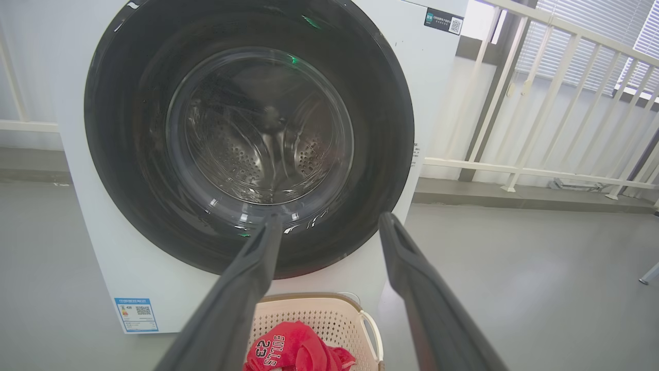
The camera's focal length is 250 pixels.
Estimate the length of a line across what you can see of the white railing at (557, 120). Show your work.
Physical size ≈ 90.0 cm
Edges: (540, 176), (587, 30)
Size in the image = √((587 − 540)² + (176 − 30)²) = 153 px
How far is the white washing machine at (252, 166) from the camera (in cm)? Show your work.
Physical size ≈ 58.1 cm
Edges: (69, 166), (419, 166)
Size in the image = 419 − 69 = 350 px
Depth = focal length × physical size ÷ size in the image = 250 × 58.1 ÷ 350 = 41.5 cm
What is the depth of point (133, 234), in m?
0.441
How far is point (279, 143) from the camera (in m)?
0.468
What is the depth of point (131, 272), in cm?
47.2
